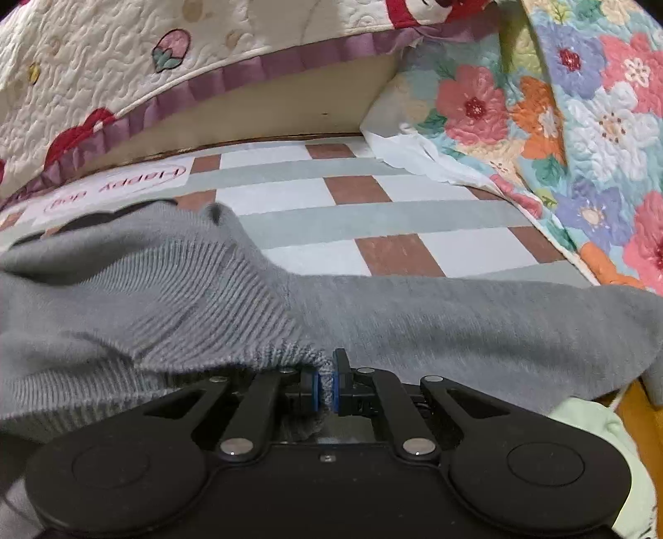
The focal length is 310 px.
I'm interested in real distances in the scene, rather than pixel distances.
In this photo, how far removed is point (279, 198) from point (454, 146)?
343mm

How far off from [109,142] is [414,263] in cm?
53.7

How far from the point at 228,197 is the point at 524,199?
403 mm

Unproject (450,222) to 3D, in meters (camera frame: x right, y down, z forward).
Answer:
(0.143, -0.074, 0.333)

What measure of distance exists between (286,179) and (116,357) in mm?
320

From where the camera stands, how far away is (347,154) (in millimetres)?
450

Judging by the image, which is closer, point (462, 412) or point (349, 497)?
point (349, 497)

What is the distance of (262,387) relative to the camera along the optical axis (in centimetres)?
8.5

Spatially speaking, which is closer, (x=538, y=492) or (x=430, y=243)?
(x=538, y=492)

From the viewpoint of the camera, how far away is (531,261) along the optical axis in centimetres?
29.3

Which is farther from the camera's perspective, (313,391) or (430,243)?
(430,243)

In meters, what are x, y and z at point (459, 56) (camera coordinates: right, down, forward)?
(0.226, -0.392, 0.379)

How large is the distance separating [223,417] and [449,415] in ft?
0.192

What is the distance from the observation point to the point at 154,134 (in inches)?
16.61

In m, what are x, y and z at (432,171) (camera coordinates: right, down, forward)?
(0.158, -0.172, 0.420)

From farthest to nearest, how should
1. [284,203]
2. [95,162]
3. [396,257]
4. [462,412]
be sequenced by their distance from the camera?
[95,162], [284,203], [396,257], [462,412]

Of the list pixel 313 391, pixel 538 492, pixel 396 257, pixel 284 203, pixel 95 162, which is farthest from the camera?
pixel 95 162

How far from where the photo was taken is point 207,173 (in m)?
0.391

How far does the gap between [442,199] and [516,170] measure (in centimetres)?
20.6

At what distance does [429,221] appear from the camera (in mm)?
331

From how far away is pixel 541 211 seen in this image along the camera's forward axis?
345mm

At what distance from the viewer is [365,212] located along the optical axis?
13.12 inches

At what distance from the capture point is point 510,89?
406 millimetres
